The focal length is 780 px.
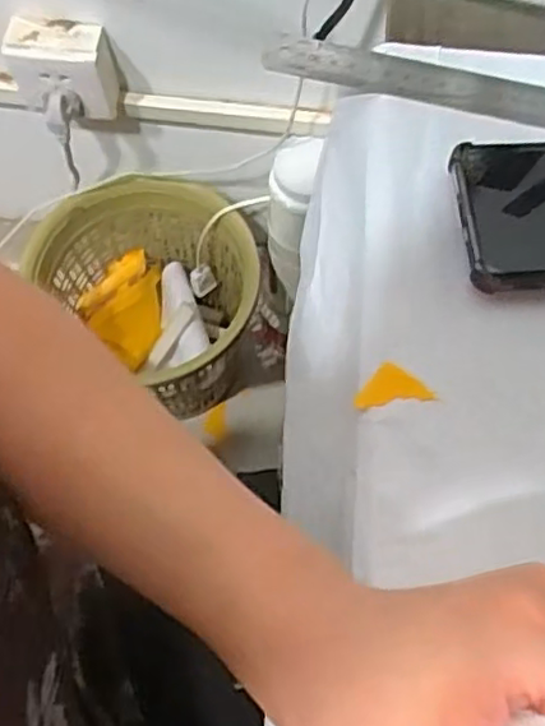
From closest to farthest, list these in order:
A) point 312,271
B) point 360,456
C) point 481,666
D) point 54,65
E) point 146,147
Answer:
point 481,666 < point 360,456 < point 312,271 < point 54,65 < point 146,147

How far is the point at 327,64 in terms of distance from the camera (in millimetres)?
408

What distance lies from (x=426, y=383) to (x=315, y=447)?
0.223 feet

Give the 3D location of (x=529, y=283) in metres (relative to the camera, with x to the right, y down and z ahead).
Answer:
(0.119, -0.037, 0.351)

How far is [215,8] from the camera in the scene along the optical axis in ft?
2.113

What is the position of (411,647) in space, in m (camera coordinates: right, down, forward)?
(0.037, 0.075, 0.210)

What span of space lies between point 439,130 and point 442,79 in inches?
1.61

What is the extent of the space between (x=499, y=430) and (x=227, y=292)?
0.800 meters

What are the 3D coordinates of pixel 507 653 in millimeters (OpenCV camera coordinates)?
(57, 70, 189)

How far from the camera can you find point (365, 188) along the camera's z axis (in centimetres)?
40.0

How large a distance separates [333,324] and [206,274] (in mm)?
621

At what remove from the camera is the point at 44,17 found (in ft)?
2.339

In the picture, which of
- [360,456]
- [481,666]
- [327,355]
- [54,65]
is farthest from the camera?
[54,65]

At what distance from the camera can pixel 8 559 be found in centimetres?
28.3

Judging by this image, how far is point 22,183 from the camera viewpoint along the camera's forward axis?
0.950m

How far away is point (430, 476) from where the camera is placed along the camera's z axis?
0.335 meters

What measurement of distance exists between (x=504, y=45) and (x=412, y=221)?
125 millimetres

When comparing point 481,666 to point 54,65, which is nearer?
point 481,666

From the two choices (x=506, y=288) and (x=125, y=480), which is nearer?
(x=125, y=480)

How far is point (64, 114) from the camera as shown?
74.1 cm

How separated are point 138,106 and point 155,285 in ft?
0.975

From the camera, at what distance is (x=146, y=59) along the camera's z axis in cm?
74.9

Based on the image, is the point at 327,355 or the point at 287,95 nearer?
the point at 327,355
